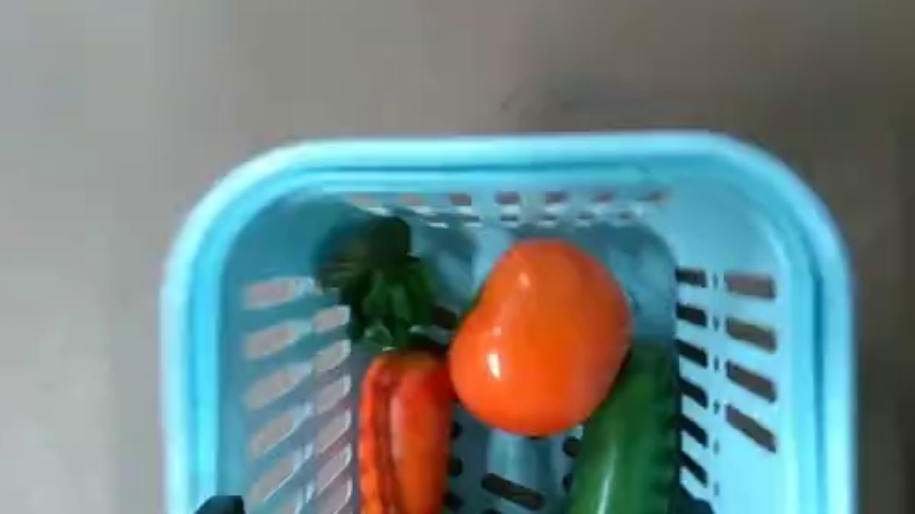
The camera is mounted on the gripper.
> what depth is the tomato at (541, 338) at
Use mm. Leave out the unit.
279
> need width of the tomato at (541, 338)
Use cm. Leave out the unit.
6.6
